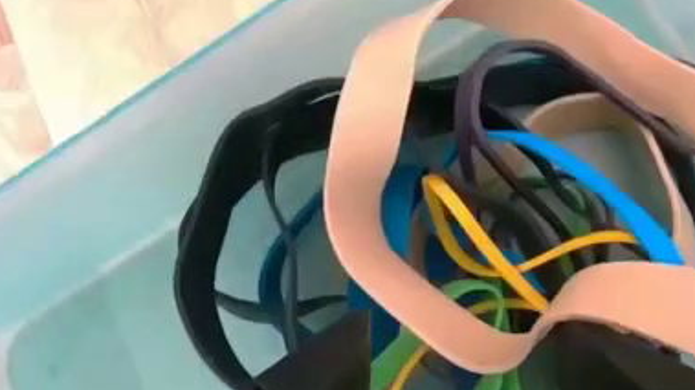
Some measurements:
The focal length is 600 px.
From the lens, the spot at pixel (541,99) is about 16.8 centimetres away.
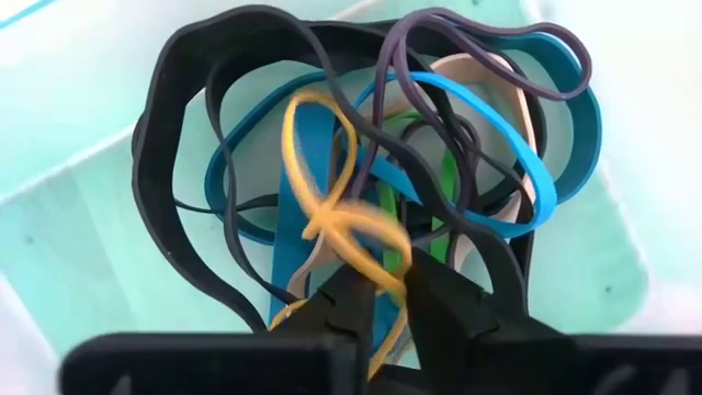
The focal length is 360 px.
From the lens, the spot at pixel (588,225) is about 15.0 centimetres away.
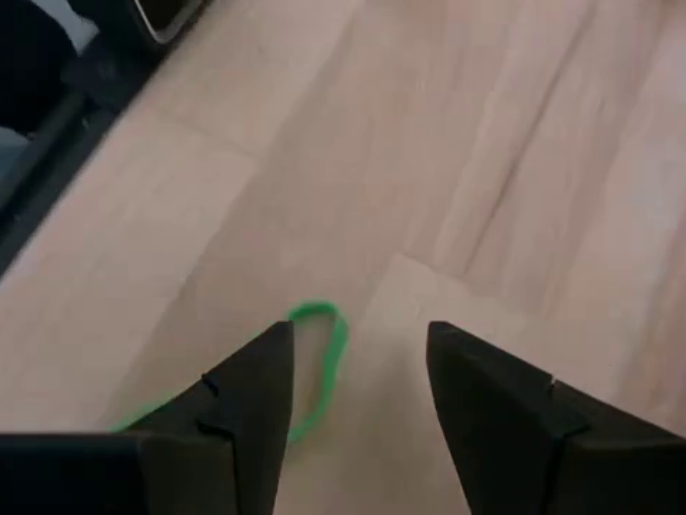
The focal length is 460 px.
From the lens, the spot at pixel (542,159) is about 14.5 centimetres away.
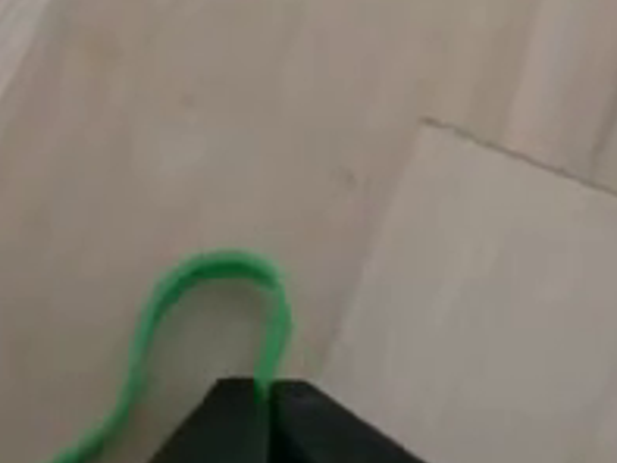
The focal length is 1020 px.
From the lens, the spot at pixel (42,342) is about 10.6 centimetres away.
